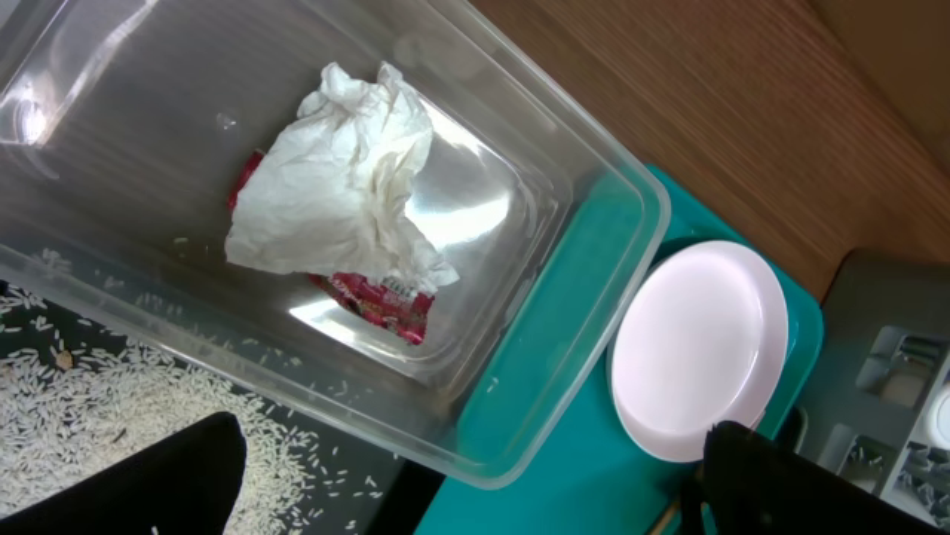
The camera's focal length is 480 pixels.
In which lateral direction, left or right, does the red sauce packet at (388, 305) sit relative to the gripper? Use a full sentence. -> For alignment with the red sauce packet at (388, 305), the direction of travel is left.
Is the small white plate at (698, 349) less than 900 mm away from the gripper tips or not? -> yep
How far forward along the gripper's axis does the red sauce packet at (388, 305) sit relative to the gripper's fingertips? Use a full sentence. -> Measured along the approach axis, the fingertips are short of the red sauce packet at (388, 305) by 167 mm.
